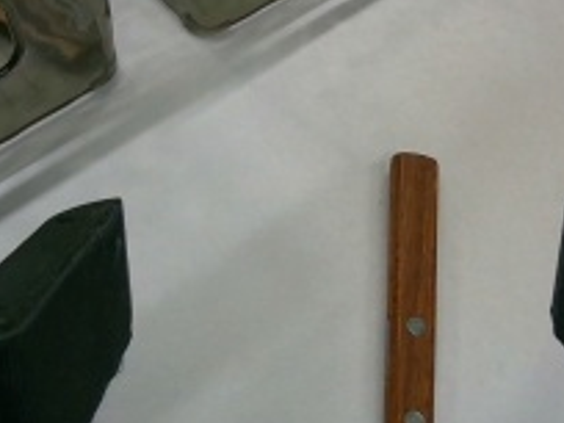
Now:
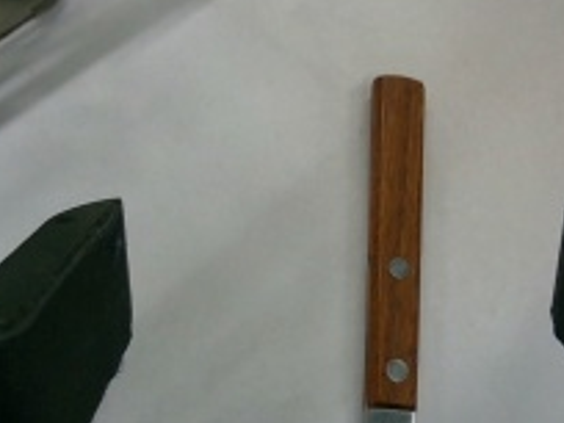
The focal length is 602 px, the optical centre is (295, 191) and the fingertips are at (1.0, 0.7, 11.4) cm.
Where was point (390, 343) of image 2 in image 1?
[408, 396]
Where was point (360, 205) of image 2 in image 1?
[380, 269]
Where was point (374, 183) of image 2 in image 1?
[393, 249]
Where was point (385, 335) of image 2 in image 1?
[403, 389]
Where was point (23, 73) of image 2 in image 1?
[78, 138]
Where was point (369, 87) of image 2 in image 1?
[388, 162]
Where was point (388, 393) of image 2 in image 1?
out of view
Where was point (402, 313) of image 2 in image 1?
[419, 369]
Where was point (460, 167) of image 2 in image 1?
[470, 237]
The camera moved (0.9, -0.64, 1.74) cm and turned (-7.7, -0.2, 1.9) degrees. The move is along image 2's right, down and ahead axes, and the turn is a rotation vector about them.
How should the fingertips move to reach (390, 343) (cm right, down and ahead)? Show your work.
In image 1: (408, 396)
Lens distortion: small
With the camera's turn undone = (408, 396) rotated by (7.7, 0.2, -1.9) degrees = (411, 306)
Shift in y = 306 - 343 = -37 px
Pixels from centre = 306 - 191 = 115 px
Depth = (focal length * move down - pixels from centre * move ahead) / shift = (602 * (-0.64) - 115 * 1.74) / (-37) = (-385.28 - 200.1) / (-37) = -585.38 / (-37) = 15.8 cm
Right of the camera = (x - centre x) * depth / focal length = (390 - 295) * 15.8 / 602 = 2.5 cm
Down from the camera = (y - centre y) * depth / focal length = (343 - 191) * 15.8 / 602 = 4.0 cm
From the fingertips = (right, down, depth) - fingertips = (2.5, 4.0, 15.8) - (1.0, 0.7, 11.4) = (1.5, 3.3, 4.4) cm
Is that point where the fingertips would close? no
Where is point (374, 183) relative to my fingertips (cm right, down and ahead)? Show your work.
In image 1: (393, 249)
Lens distortion: small
With the camera's turn undone = (393, 249) rotated by (7.7, 0.2, -1.9) degrees = (395, 165)
Shift in x = 395 - 374 = 21 px
Pixels from centre = 395 - 295 = 100 px
Depth = (focal length * move right - pixels from centre * move ahead) / shift = (602 * 0.9 - 100 * 1.74) / 21 = (541.8 - 174) / 21 = 367.8 / 21 = 17.5 cm
Right of the camera = (x - centre x) * depth / focal length = (374 - 295) * 17.5 / 602 = 2.3 cm
Down from the camera = (y - centre y) * depth / focal length = (183 - 191) * 17.5 / 602 = -0.2 cm
From the fingertips = (right, down, depth) - fingertips = (2.3, -0.2, 17.5) - (1.0, 0.7, 11.4) = (1.3, -0.9, 6.1) cm
Is that point where the fingertips would close? no
